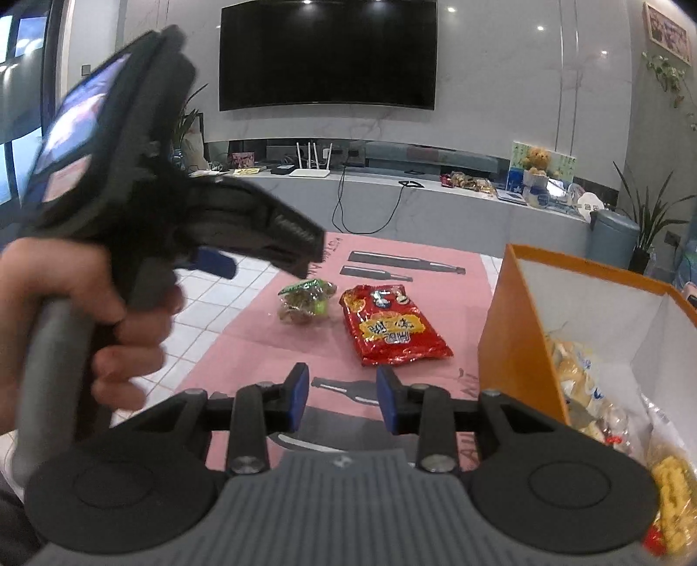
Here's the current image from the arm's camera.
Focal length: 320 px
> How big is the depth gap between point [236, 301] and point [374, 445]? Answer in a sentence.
The distance from the camera to point [236, 301] exceeds that to point [374, 445] by 6.5 inches.
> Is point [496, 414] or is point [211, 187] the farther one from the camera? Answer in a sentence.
Of the pair point [496, 414] and point [211, 187], the one farther out is point [211, 187].
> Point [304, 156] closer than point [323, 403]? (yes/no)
No
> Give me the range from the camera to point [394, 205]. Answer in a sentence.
In this image, the depth of point [394, 205] is roughly 58.1 inches.
